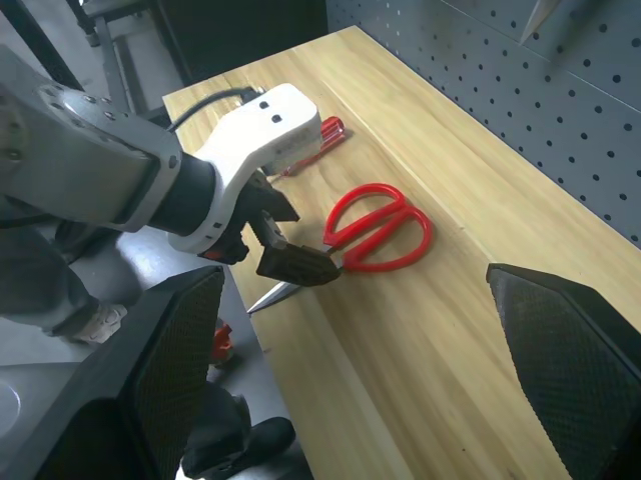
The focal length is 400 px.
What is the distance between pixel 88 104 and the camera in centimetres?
18.6

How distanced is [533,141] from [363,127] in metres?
0.167

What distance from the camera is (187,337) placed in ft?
0.260

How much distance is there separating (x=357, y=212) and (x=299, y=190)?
2.52 inches

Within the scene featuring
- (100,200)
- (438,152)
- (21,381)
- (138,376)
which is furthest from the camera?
(438,152)

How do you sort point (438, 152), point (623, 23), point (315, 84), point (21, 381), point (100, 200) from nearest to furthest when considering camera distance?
point (100, 200)
point (623, 23)
point (21, 381)
point (438, 152)
point (315, 84)

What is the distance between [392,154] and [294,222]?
124mm

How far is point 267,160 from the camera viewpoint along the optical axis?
0.229m

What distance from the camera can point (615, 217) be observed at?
0.304m

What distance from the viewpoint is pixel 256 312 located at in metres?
0.317

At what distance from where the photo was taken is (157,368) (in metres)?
0.067

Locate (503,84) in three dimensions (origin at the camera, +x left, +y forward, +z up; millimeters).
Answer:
(-171, 357, 141)

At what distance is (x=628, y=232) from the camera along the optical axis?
0.984ft

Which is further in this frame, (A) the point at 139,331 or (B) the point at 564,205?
(B) the point at 564,205

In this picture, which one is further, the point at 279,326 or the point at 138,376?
the point at 279,326

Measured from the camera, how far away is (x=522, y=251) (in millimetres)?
311

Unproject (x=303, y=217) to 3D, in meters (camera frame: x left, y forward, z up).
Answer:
(0.011, 0.366, 0.020)

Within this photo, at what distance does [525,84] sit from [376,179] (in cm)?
14.9

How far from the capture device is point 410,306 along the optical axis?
297 millimetres

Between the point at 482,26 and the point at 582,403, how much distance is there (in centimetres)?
37.4

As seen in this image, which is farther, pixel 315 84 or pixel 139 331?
pixel 315 84

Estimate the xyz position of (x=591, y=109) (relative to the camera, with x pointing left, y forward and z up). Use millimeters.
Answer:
(-202, 285, 95)

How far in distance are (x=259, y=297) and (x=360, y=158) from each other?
176 mm
